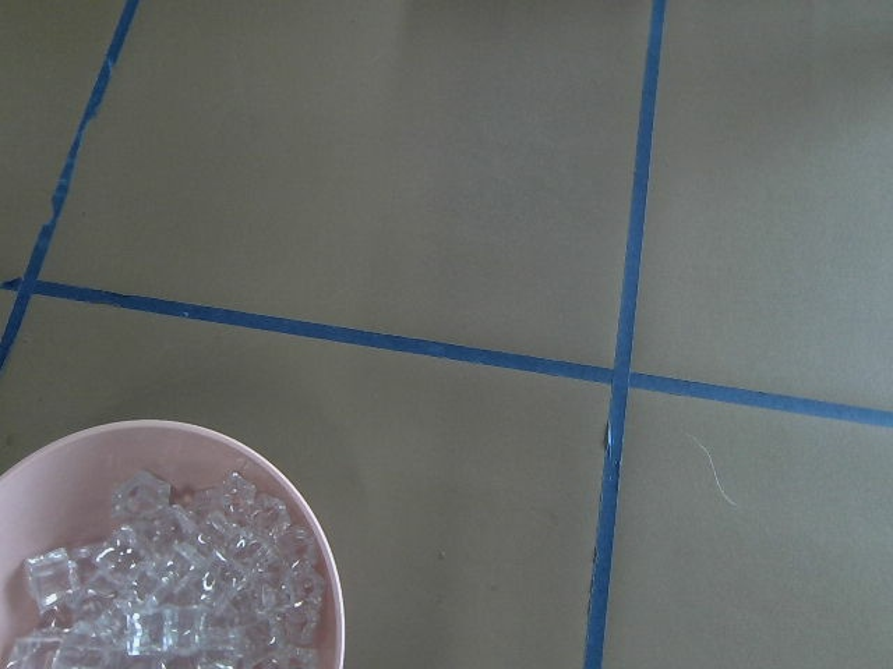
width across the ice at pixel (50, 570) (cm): 2.5
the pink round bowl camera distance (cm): 33.5
